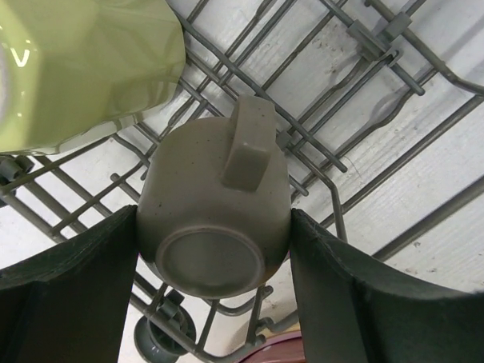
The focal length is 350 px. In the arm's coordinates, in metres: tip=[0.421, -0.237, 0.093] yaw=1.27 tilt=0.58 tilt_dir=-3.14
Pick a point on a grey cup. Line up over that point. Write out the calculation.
Grey cup: pixel (213, 211)
Going straight down, the gripper lands at: (215, 214)
Gap right in the image ≈ 0.006 m
Gap up in the image ≈ 0.017 m
Image right, in the arm's axes = (cos(yaw), sin(yaw)) = (cos(1.27), sin(1.27)) = (0.296, 0.955)
Image up, in the arm's axes = (-sin(yaw), cos(yaw)) = (-0.955, 0.296)
Move = gap right · image right + gap up · image up = 0.006 · (0.296, 0.955) + 0.017 · (-0.955, 0.296) = (-0.014, 0.011) m
Target = tip + move = (0.421, -0.237) + (-0.014, 0.011) = (0.407, -0.226) m
Distance to move = √((-0.014)² + 0.011²) = 0.018 m
Lined up to begin with (within 0.02 m)? 0.018 < 0.02, so yes
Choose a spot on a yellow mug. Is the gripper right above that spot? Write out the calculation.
Yellow mug: pixel (37, 62)
Going straight down, the gripper lands at: (215, 214)
Gap right in the image ≈ -0.047 m
Gap up in the image ≈ 0.063 m
Image right, in the arm's axes = (cos(yaw), sin(yaw)) = (cos(1.27), sin(1.27)) = (0.296, 0.955)
Image up, in the arm's axes = (-sin(yaw), cos(yaw)) = (-0.955, 0.296)
Move = gap right · image right + gap up · image up = -0.047 · (0.296, 0.955) + 0.063 · (-0.955, 0.296) = (-0.074, -0.026) m
Target = tip + move = (0.421, -0.237) + (-0.074, -0.026) = (0.347, -0.263) m
Distance to move = √((-0.074)² + (-0.026)²) = 0.078 m
Lined up (within 0.02 m)? 0.078 ≥ 0.02, so no
